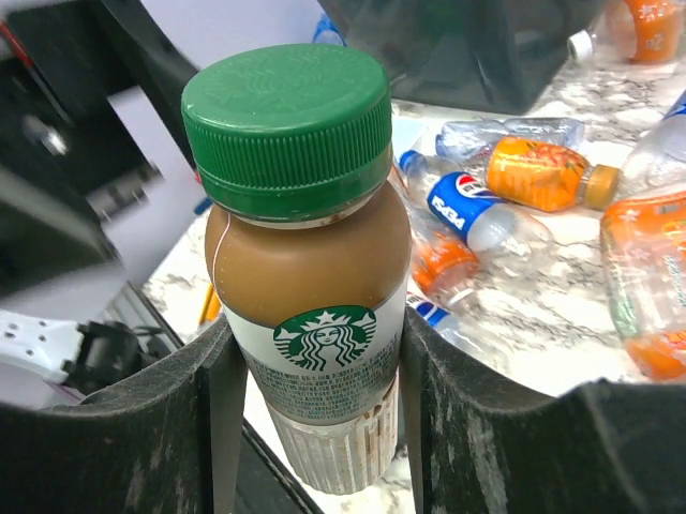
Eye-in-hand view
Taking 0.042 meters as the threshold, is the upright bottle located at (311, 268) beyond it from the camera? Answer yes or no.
yes
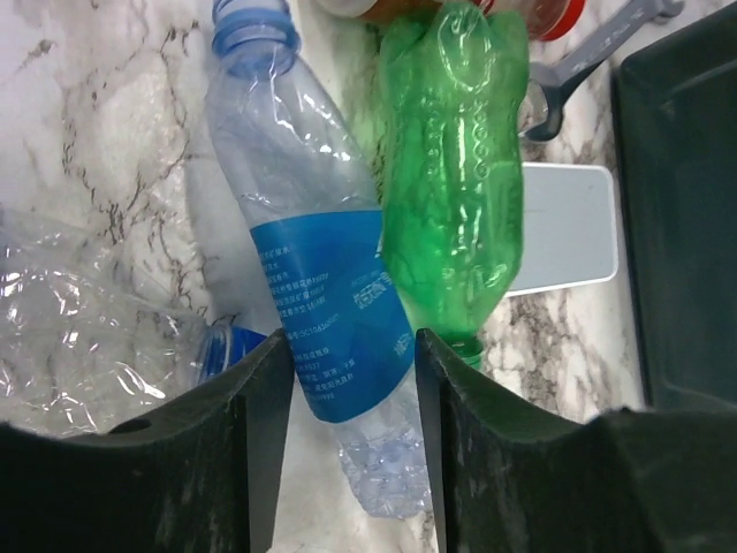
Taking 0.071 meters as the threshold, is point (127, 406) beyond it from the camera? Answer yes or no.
yes
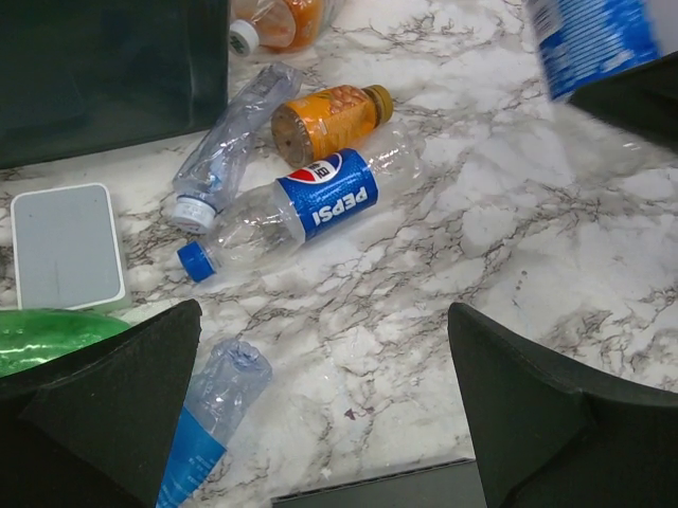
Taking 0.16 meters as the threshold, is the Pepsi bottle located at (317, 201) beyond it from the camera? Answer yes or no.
yes
